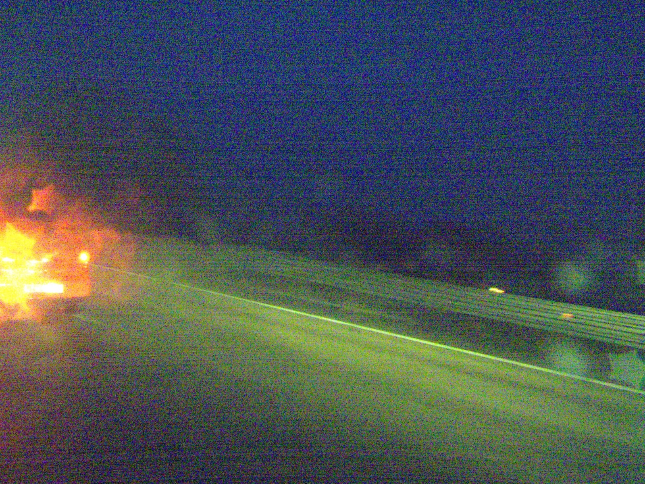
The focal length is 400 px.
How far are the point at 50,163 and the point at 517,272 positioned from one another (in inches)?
1412

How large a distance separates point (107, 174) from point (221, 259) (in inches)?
1083

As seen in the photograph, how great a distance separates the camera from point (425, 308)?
12.4 meters

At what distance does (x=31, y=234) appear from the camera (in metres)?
4.65

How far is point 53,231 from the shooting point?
4.74 m

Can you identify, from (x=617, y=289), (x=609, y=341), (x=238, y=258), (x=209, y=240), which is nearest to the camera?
(x=609, y=341)

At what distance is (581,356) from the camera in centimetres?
974

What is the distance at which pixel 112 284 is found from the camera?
17.0ft

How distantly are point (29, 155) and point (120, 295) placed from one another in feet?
112

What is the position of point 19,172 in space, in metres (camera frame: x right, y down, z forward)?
(-24.43, -5.36, 31.40)

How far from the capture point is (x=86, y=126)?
36.1 metres

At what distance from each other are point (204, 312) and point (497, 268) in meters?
8.22

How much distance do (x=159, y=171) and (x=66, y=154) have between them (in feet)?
24.6

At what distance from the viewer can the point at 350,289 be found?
13000 millimetres

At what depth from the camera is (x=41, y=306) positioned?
438 cm

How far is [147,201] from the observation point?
33.1 m

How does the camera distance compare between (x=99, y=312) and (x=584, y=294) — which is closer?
(x=99, y=312)

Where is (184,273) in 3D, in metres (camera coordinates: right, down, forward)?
(-5.76, 1.27, 16.36)

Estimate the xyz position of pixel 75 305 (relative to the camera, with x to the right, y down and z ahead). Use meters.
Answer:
(-3.00, 0.74, 4.72)

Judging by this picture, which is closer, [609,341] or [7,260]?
[7,260]

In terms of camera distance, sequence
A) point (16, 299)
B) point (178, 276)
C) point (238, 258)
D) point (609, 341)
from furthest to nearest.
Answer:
point (178, 276), point (238, 258), point (609, 341), point (16, 299)

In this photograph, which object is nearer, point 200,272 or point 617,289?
point 617,289

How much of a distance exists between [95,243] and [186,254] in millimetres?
12034
